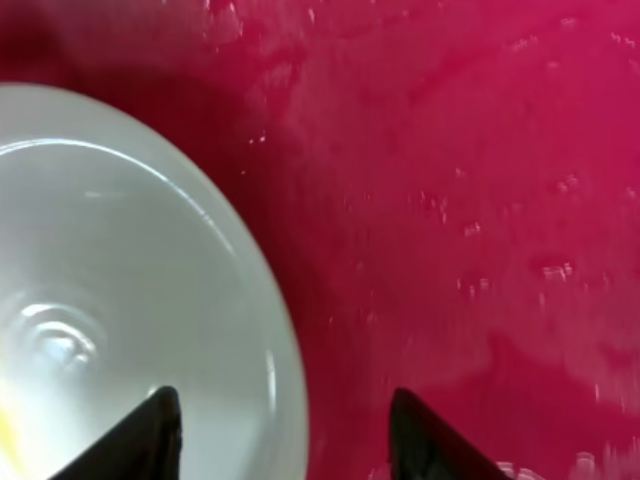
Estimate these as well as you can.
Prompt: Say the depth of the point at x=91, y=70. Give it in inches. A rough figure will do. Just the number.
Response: 6

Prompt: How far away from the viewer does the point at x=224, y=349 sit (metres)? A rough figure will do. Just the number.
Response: 0.15

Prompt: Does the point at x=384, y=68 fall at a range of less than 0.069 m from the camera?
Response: no

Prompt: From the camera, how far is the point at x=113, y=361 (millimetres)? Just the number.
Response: 153

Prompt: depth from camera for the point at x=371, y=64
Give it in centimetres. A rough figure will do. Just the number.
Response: 13

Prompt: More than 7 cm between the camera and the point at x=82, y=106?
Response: yes

